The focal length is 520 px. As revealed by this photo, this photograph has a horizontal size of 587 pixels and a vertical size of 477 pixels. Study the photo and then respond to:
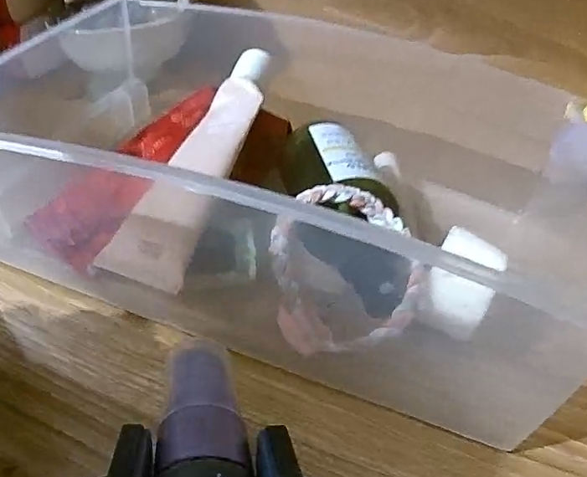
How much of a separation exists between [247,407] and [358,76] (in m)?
0.18

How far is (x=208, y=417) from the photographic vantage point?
111 millimetres

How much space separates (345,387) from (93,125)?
0.20 metres

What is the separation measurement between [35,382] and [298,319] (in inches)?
3.86

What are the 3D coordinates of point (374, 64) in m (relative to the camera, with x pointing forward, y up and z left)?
(0.253, 0.089, -0.043)

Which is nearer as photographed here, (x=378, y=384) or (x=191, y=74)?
(x=378, y=384)

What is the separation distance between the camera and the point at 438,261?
124mm

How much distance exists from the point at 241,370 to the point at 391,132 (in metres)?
0.16

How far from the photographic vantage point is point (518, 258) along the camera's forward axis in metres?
0.24

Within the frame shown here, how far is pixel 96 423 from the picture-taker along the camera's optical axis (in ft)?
0.51

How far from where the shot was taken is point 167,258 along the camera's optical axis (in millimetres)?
161

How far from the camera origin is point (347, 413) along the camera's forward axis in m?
0.17

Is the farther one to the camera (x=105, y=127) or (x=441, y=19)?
(x=441, y=19)

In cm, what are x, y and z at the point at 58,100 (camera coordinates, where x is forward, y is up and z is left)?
(24.2, 7.5, 11.8)

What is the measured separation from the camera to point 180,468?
0.318ft

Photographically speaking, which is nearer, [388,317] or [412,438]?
[388,317]

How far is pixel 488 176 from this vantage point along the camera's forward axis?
0.27 metres

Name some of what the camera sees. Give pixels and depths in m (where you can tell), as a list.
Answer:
- white tube (220, 128): 0.227 m
- clear bin (501, 397)
- red packet (123, 179): 0.142 m
- dark green bottle (333, 162): 0.205 m
- braided ring (342, 279)
